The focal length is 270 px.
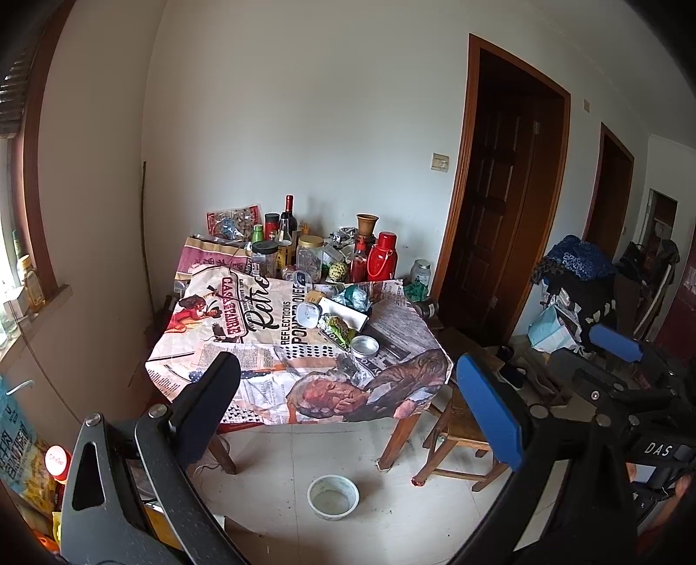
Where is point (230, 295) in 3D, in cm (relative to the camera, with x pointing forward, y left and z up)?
(79.1, 37.5, -4.9)

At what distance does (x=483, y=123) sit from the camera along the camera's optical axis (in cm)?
171.7

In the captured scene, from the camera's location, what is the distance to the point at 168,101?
2.574ft

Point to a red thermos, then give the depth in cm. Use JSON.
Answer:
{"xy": [382, 257], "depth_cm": 92.8}

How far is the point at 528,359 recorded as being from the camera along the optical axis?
1500 mm

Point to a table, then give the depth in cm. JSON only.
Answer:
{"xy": [244, 347], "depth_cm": 60.9}

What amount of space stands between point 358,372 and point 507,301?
1.701m

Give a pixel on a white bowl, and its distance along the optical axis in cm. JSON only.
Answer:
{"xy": [333, 496], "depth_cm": 82.7}

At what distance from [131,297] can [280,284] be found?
30.14 inches

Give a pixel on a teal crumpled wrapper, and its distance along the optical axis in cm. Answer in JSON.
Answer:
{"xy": [356, 297], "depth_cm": 78.1}

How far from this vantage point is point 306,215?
1.167 m

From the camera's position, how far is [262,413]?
59.7cm

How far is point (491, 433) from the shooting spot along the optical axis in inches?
3.03

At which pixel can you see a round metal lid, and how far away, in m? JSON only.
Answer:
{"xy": [364, 346], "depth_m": 0.669}

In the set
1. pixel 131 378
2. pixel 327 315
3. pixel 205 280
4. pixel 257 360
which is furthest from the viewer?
pixel 131 378

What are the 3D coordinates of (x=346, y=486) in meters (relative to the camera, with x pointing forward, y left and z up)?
(0.787, 0.009, -0.774)

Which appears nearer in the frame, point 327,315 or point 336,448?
point 327,315

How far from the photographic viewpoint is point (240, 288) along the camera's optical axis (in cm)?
82.3

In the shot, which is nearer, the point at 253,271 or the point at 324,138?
the point at 253,271

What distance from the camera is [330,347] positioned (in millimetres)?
657

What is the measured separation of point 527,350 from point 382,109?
5.818 feet

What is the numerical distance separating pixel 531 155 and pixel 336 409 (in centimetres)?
194.8

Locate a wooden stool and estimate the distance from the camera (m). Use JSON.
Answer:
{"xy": [460, 430], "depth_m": 0.733}
